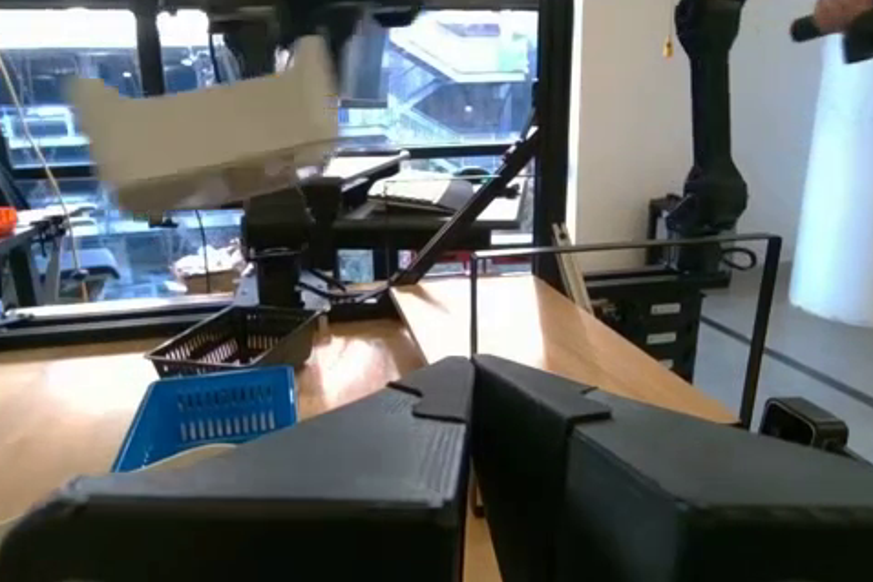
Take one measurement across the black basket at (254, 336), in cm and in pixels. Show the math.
True size: about 16.1 cm
Edges: (160, 345), (313, 333)
Apparent size = sqrt((313 - 160)^2 + (345 - 333)^2) = 153 px
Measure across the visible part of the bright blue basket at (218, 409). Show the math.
True size: about 13.3 cm
Edges: (130, 429), (295, 388)
Apparent size = sqrt((295 - 130)^2 + (429 - 388)^2) = 170 px
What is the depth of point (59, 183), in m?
3.060
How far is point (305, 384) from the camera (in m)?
0.618
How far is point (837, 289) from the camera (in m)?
2.842
